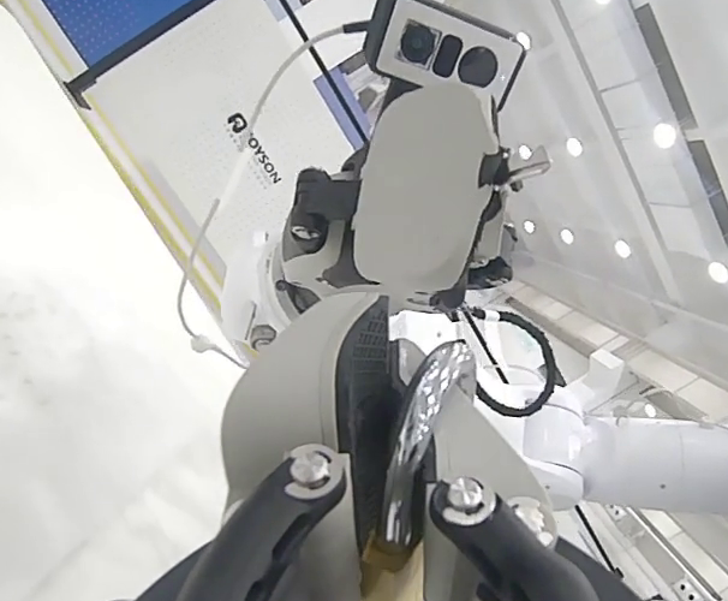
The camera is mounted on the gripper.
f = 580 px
distance from camera to point (120, 302): 48.2 centimeters
distance from camera to point (294, 134): 303.9 centimeters
distance from camera to point (57, 323): 37.6 centimeters
distance from camera to point (12, 244): 38.0 centimeters
distance from camera to point (672, 47): 900.3 centimeters
distance from camera to point (375, 256): 17.5 centimeters
